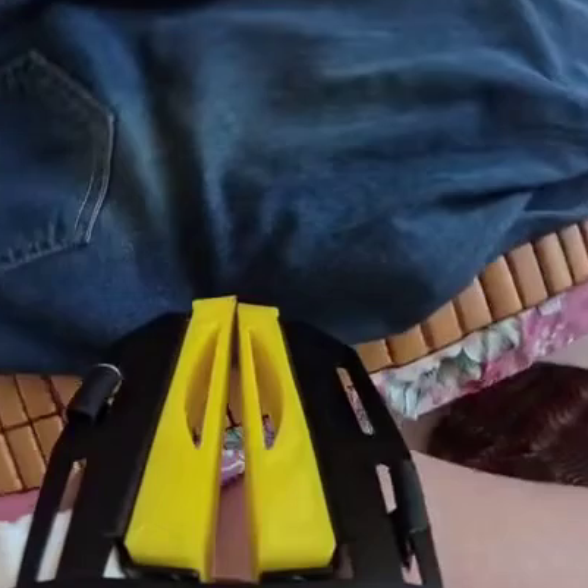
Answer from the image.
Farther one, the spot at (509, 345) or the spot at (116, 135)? spot at (509, 345)
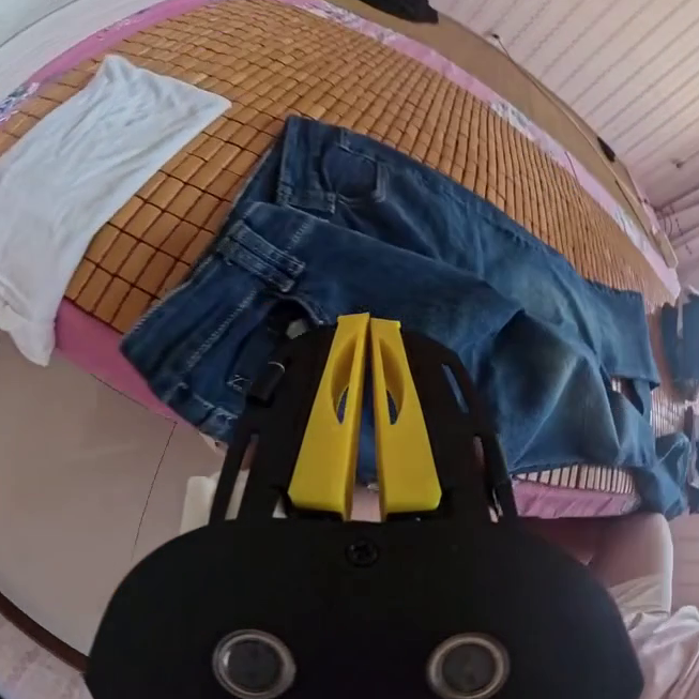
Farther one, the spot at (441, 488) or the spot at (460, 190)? spot at (460, 190)
